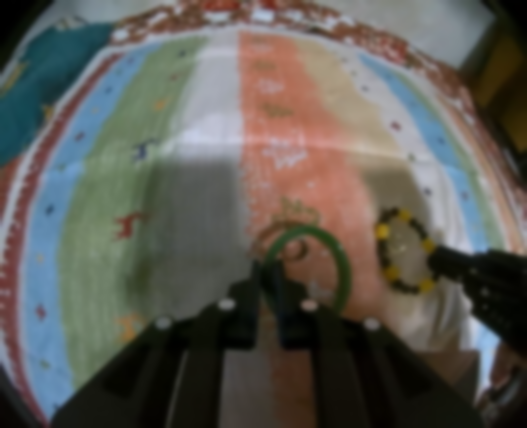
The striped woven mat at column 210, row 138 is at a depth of 7.2 in.
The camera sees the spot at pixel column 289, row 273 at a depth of 5.7 in.
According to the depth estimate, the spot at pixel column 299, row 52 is 12.2 in from the camera.
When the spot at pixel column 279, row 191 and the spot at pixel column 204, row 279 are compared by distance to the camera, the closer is the spot at pixel column 204, row 279.
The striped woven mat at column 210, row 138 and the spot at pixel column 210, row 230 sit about 3.7 in from each other.
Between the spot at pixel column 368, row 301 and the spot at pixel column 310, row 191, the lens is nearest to the spot at pixel column 368, row 301.
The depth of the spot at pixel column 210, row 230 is 5.9 in.
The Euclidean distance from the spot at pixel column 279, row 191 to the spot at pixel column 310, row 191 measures 1.1 in.
